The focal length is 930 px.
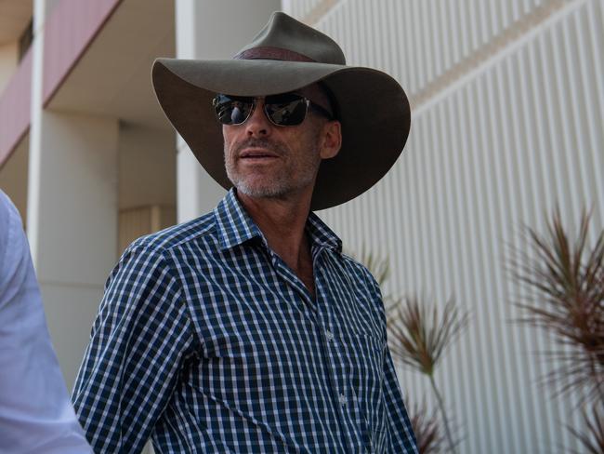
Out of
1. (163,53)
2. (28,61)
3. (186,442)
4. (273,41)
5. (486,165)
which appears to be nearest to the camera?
(186,442)

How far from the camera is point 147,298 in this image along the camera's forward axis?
187 cm

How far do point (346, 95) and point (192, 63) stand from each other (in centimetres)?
49

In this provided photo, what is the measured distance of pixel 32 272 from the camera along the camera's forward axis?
3.90 ft

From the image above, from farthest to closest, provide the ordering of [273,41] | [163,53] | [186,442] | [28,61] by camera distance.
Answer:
[28,61] > [163,53] > [273,41] > [186,442]

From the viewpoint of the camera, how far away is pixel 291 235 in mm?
2283

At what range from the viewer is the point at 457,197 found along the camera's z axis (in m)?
4.98

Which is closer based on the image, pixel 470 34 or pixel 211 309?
pixel 211 309

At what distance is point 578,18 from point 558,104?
39 cm

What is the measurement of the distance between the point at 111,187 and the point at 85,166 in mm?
404

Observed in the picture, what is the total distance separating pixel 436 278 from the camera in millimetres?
5082

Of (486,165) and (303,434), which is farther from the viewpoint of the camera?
(486,165)

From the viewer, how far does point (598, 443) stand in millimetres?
3498

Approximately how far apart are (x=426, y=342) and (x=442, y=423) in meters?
0.51

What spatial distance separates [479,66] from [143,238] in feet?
11.0

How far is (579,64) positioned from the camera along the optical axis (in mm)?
4195

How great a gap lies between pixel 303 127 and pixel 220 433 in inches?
32.5

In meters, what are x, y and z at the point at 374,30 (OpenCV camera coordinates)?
(0.46, -1.25, 5.89)

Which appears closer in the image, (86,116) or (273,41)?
(273,41)

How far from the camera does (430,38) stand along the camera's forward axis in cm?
531

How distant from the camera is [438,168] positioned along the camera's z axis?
16.9ft

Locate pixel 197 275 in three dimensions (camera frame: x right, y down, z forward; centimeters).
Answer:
(-22, 10, 194)

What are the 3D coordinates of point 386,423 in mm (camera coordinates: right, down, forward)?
(198, 463, 2189)
